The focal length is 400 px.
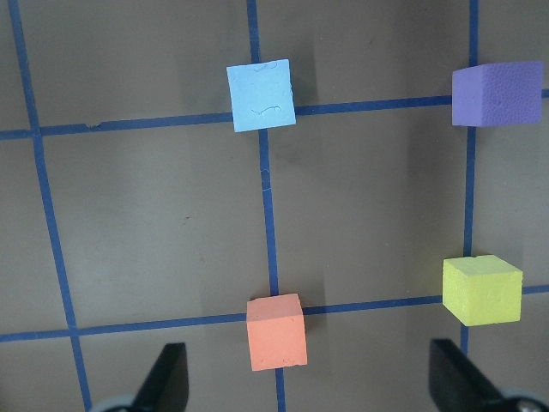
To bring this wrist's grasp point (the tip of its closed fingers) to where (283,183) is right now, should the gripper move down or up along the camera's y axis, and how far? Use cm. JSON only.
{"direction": "up", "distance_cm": 8.5}

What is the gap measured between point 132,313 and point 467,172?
0.426 m

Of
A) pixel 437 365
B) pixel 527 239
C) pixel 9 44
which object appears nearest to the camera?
pixel 437 365

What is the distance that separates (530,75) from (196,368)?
1.585 feet

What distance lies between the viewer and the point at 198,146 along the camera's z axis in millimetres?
436

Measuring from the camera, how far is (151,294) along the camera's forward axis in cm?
46.9

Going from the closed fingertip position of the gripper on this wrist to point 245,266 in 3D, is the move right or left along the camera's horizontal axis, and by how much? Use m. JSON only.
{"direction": "left", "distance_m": 0.047}

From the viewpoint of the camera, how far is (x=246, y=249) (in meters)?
0.463

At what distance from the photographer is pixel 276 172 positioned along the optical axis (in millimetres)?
447

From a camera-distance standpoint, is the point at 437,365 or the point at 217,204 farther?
the point at 217,204

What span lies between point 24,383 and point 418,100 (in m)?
0.574

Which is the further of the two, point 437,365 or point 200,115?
point 200,115

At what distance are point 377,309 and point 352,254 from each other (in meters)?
0.079

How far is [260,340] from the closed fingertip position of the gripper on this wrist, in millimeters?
276

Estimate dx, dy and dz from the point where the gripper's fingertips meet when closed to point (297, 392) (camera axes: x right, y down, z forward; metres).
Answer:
(0.015, 0.178, 0.346)

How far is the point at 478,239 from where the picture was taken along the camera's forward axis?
1.560 ft

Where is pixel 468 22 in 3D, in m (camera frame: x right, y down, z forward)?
(0.205, -0.196, 0.422)

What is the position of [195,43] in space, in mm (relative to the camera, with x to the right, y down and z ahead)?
(-84, -171, 414)

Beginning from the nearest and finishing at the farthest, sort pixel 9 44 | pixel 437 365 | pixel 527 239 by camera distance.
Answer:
pixel 437 365, pixel 9 44, pixel 527 239

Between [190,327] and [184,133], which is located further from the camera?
[190,327]

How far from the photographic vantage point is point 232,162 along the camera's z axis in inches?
17.39

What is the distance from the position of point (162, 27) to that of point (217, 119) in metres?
0.107

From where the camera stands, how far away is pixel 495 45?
0.428 m

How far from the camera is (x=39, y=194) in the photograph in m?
0.439

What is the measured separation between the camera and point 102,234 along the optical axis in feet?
1.482

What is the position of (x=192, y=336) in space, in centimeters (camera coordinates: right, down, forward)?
(-10.1, 15.6, 48.3)

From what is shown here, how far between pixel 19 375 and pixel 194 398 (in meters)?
0.215
